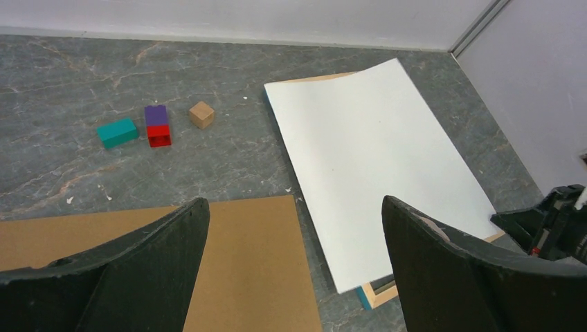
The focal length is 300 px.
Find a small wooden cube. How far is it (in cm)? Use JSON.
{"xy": [201, 112], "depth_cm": 49.8}
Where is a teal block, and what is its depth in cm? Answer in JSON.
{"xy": [119, 131], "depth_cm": 44.9}
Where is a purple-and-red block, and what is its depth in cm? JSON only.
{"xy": [156, 112], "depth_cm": 47.3}
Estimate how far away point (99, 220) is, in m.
0.402
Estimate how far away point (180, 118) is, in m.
0.516
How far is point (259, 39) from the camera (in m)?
0.665
